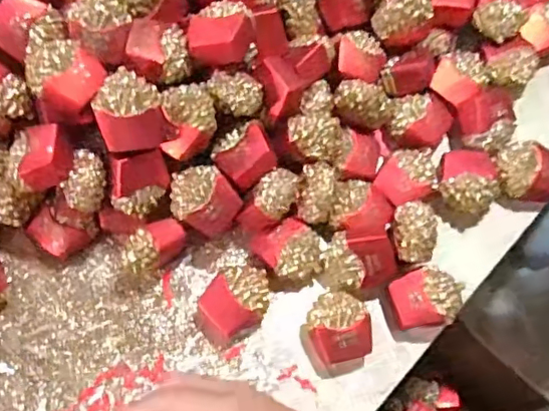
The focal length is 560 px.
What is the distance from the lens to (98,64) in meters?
0.615

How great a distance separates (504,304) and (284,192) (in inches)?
38.92

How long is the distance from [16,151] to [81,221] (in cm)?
10.7

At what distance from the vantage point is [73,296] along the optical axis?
661 millimetres

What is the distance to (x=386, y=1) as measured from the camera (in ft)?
2.439

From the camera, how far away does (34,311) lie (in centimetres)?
64.5

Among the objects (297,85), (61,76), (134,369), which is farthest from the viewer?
(297,85)

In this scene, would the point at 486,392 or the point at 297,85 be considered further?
the point at 486,392

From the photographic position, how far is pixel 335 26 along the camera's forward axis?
0.766 metres

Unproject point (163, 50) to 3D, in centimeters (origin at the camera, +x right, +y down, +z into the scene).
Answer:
(-12.6, -17.3, 63.9)

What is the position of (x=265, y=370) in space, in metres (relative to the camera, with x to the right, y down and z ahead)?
(-0.011, 0.195, 0.648)

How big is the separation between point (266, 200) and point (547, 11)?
500 mm

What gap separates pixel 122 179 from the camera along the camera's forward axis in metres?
0.620

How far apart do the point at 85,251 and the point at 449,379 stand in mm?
820

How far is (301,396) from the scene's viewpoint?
639 mm

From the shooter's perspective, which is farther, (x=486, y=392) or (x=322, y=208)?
(x=486, y=392)

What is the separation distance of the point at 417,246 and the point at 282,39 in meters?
0.299

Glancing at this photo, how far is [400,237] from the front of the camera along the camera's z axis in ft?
2.215

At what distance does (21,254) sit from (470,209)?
1.829 feet

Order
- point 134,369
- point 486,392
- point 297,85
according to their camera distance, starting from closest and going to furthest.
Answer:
point 134,369 < point 297,85 < point 486,392

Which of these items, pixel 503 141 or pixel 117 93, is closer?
pixel 117 93

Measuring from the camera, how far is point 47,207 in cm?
66.3

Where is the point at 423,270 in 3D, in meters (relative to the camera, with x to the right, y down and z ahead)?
(0.170, 0.076, 0.662)
